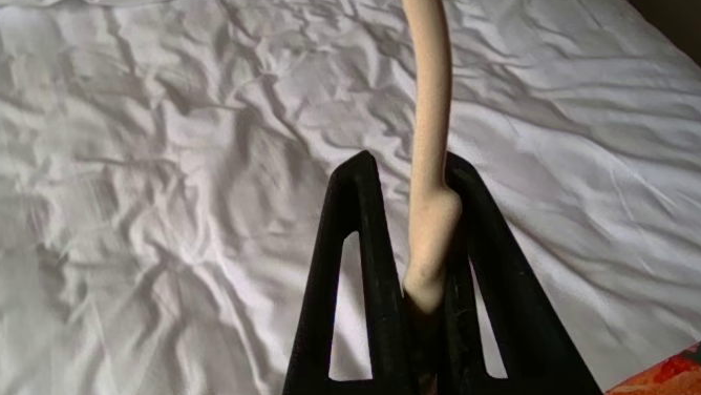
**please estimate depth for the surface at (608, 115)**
0.687 meters.

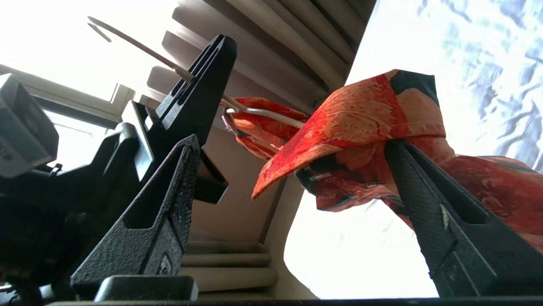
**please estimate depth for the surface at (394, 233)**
0.753 meters.

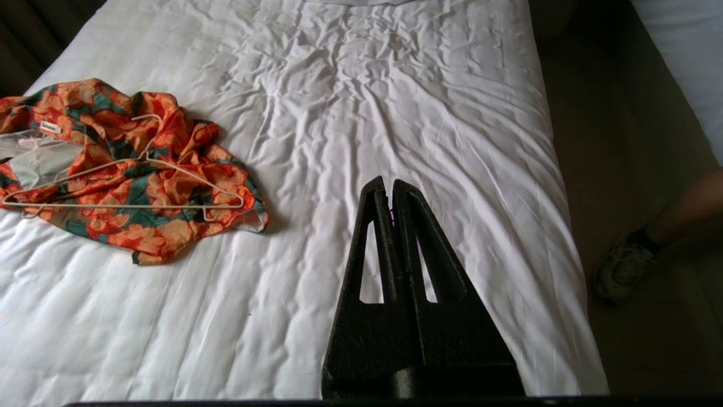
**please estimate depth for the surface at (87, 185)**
0.652 meters.

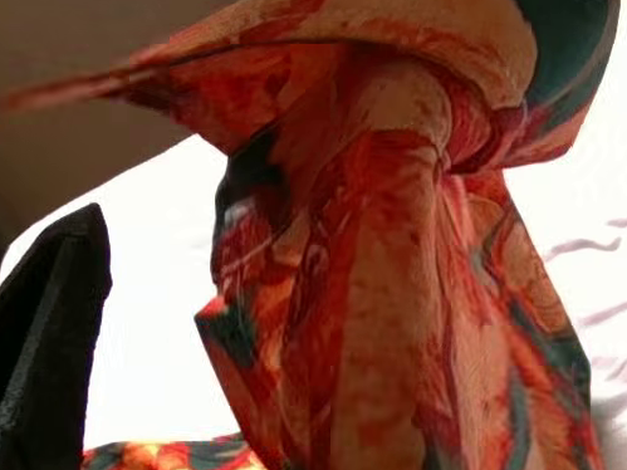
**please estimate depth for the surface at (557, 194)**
0.585 meters.

